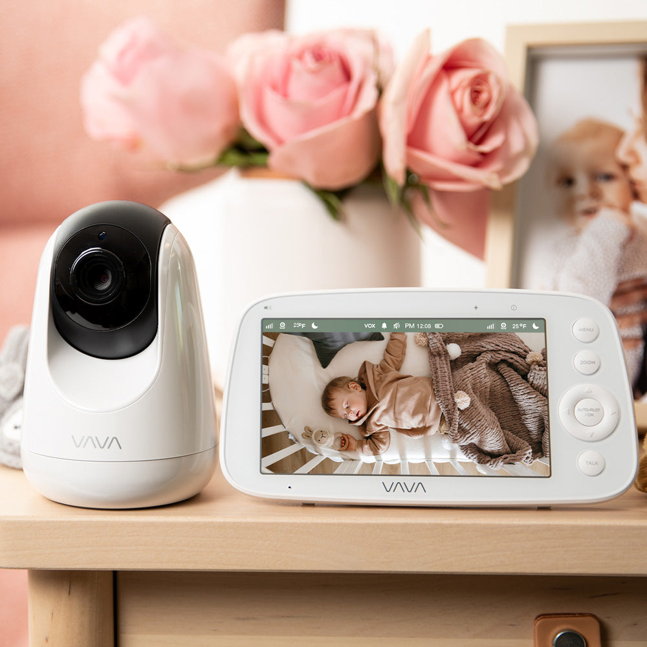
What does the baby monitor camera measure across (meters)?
0.067
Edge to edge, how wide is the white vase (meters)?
0.119
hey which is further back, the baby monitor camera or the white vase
white vase
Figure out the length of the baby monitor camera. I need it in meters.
0.115
